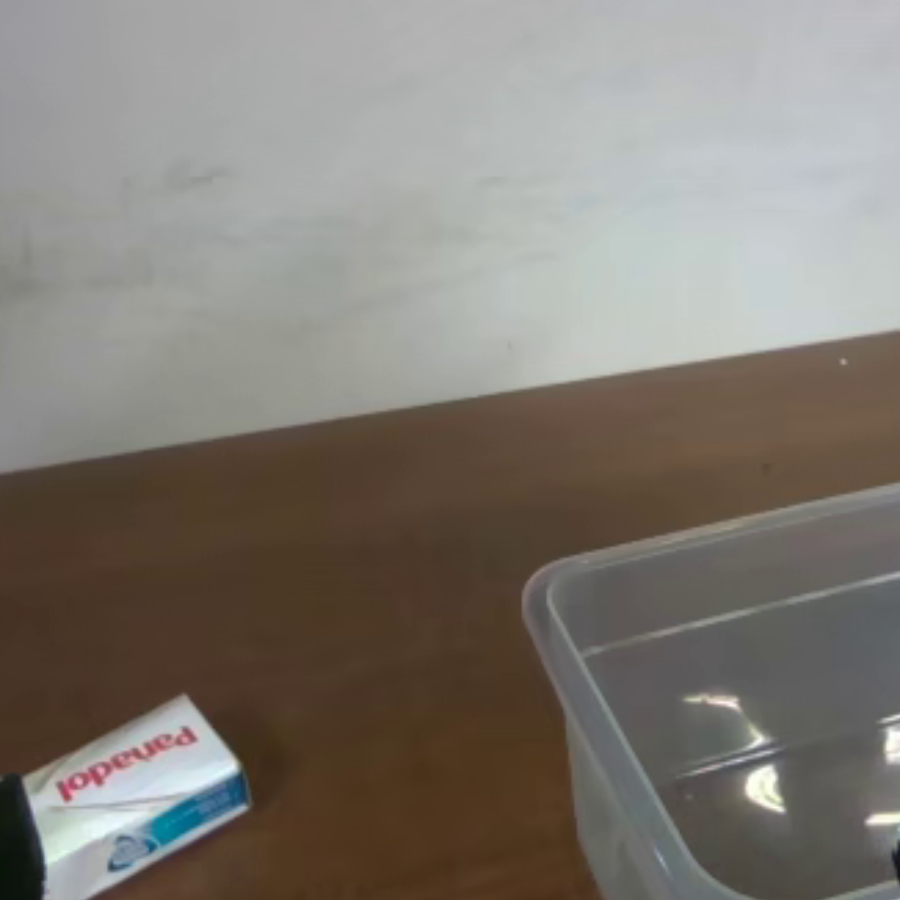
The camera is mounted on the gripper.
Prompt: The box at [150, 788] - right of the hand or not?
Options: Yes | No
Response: No

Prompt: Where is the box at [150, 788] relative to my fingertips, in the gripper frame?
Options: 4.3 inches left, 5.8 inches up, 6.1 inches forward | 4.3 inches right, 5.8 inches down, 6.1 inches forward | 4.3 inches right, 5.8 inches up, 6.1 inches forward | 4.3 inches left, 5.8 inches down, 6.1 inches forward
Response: 4.3 inches left, 5.8 inches down, 6.1 inches forward

